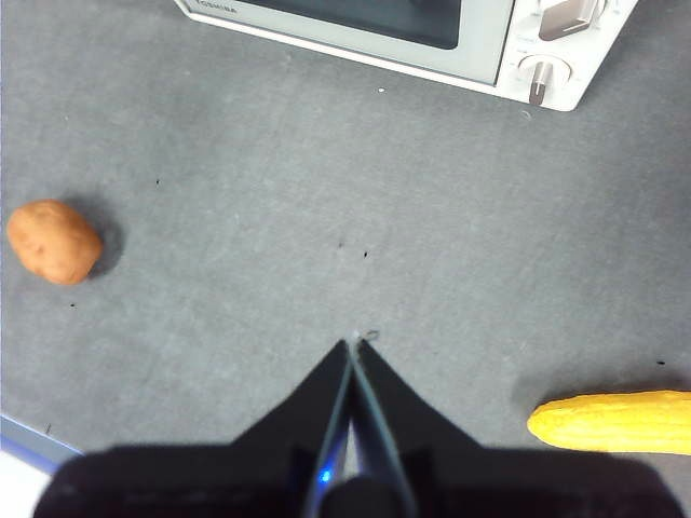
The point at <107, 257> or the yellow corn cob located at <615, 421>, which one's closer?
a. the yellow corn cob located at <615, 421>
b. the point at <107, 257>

a

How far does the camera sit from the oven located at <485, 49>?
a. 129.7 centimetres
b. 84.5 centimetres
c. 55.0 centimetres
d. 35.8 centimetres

d

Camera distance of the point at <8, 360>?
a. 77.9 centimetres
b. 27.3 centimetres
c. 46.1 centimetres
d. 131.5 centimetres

c

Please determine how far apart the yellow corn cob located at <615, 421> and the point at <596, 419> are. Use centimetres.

1.3 centimetres

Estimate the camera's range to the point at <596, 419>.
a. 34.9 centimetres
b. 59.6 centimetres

a

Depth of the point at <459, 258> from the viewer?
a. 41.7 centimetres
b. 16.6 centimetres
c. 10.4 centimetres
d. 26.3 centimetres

a

